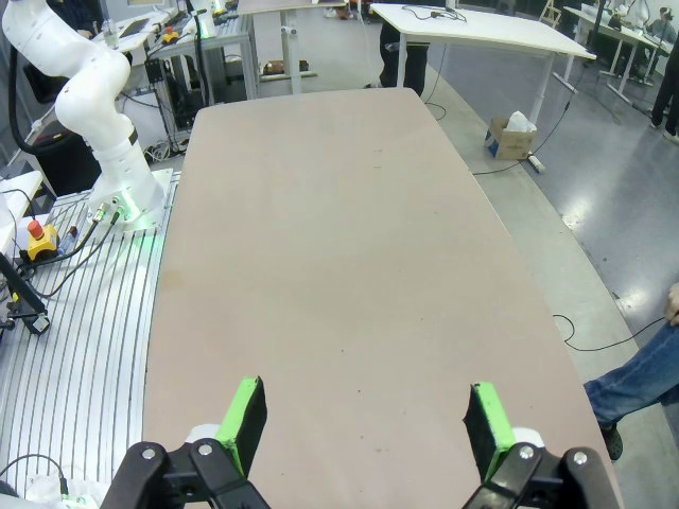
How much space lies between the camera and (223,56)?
2.517m

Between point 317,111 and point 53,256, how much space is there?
785mm

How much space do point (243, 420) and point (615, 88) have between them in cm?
556.3

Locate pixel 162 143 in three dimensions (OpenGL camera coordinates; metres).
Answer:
(-1.234, 0.857, -2.366)

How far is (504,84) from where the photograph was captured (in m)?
3.180

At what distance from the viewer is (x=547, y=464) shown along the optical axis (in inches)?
3.10

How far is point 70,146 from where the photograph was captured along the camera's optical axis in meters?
1.787

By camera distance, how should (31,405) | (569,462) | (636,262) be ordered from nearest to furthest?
(569,462) < (31,405) < (636,262)

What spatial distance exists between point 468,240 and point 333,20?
5247mm

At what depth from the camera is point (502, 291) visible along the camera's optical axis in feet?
1.834

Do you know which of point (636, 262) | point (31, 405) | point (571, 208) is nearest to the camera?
point (31, 405)

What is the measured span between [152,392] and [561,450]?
1.811 ft

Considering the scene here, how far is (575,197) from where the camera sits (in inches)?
83.76

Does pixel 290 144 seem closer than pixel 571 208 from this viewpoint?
Yes

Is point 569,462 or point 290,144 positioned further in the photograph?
point 290,144

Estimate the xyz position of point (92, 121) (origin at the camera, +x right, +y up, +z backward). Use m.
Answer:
(-0.502, 0.295, -0.620)

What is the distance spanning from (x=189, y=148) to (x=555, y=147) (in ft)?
8.856

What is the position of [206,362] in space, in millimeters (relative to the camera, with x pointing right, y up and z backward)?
(-183, -132, -489)

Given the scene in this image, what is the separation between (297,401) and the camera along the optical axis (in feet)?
1.497

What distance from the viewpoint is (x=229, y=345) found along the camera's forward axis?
50.6 cm

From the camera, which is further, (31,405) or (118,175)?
(118,175)

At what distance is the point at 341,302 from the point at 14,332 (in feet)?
2.576

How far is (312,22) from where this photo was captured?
14.814ft
